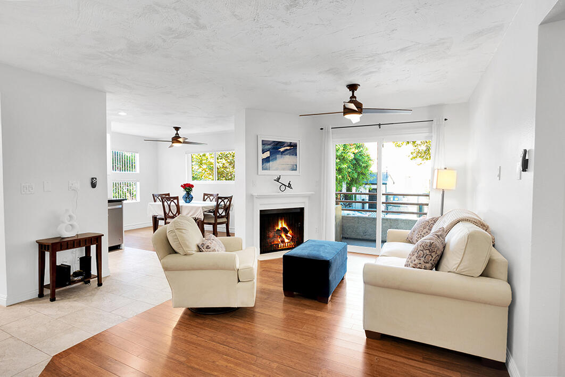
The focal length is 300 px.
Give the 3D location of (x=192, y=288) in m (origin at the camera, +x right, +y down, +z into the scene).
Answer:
(-0.86, 0.96, 2.91)

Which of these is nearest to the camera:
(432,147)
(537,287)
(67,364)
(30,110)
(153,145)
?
(537,287)

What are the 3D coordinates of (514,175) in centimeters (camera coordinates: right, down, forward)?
(167, -9, 219)

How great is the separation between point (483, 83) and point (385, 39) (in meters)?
1.68

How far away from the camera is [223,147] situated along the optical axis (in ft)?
26.1

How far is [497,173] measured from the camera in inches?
105

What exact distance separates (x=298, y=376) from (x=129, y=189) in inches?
299

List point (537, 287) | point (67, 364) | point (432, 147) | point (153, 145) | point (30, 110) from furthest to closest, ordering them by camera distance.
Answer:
point (153, 145), point (432, 147), point (30, 110), point (67, 364), point (537, 287)

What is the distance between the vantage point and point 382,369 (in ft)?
7.17

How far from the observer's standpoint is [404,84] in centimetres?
383

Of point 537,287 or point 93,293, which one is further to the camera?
point 93,293

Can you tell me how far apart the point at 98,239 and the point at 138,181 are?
496cm

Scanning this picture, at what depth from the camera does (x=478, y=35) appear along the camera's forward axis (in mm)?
2523

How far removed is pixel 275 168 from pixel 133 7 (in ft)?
11.8

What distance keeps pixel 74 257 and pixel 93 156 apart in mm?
1337

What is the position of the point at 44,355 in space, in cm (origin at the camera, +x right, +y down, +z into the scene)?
(-183, 128, 234)

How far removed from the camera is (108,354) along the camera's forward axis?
2.35 meters

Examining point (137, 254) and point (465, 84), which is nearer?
point (465, 84)

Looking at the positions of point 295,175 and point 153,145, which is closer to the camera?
point 295,175

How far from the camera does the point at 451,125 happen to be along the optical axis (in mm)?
4789

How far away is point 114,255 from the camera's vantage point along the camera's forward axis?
5.38 meters

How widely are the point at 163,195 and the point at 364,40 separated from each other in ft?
18.8

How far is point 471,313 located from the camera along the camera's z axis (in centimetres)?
221
